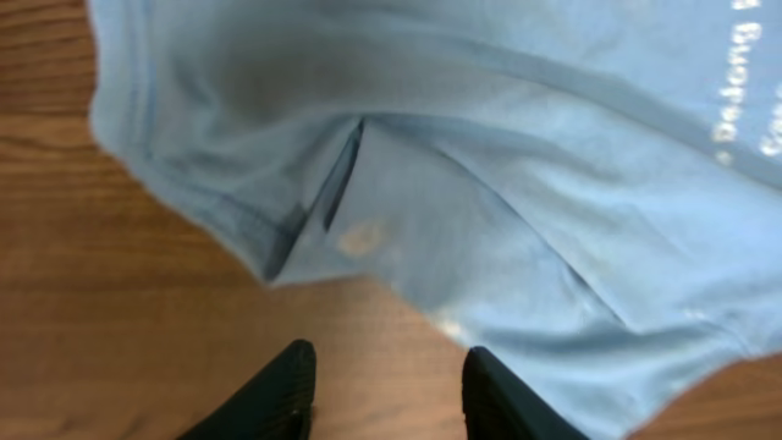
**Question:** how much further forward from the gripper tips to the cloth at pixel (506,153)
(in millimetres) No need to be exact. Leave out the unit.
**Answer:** 83

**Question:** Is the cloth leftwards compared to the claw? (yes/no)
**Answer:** No

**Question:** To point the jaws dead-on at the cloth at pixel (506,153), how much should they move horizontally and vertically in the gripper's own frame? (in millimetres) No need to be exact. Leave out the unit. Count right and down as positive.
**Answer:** (46, -27)

